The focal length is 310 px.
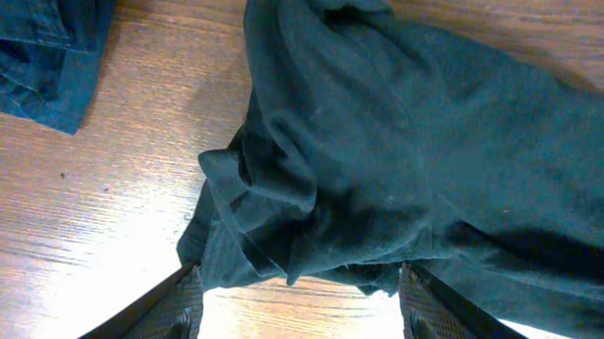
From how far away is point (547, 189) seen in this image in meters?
0.161

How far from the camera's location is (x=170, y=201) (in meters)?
0.193

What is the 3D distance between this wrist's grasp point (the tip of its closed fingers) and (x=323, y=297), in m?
0.120

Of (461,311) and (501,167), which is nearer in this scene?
(461,311)

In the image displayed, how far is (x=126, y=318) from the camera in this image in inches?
2.44

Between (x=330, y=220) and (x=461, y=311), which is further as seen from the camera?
(x=330, y=220)

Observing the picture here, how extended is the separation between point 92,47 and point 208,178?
3.27 inches

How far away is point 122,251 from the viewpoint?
0.209 m

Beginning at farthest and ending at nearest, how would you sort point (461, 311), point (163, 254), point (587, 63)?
point (163, 254) > point (587, 63) > point (461, 311)

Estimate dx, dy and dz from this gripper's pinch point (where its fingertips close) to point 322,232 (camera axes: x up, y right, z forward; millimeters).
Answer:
(-2, 12, 80)

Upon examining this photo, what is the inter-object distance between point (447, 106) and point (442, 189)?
0.047 meters

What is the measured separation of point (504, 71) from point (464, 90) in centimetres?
2.0

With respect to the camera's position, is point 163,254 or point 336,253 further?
point 163,254

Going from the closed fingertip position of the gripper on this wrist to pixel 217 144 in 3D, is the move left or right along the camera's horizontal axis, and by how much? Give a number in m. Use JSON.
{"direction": "left", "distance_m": 0.048}

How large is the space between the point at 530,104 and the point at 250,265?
17.4 cm

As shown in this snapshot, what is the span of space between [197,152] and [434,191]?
0.451ft

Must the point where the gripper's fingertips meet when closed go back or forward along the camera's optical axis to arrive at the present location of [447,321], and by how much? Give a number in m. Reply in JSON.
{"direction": "back", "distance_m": 0.030}

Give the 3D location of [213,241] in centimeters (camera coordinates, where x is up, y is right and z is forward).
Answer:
(-4.4, -5.4, 18.7)

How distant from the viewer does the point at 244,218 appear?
0.177 meters

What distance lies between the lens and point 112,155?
0.187 meters

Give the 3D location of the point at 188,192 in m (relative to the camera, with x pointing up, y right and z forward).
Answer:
(-0.014, -0.071, 0.189)

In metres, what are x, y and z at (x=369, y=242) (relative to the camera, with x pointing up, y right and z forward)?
(-0.041, 0.038, 0.174)

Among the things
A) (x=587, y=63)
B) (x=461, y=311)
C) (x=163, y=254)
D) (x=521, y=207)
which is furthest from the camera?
(x=163, y=254)

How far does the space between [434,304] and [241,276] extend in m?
0.146

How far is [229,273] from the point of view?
195 millimetres

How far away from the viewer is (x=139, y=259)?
20.9 centimetres

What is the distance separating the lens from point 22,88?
161 millimetres
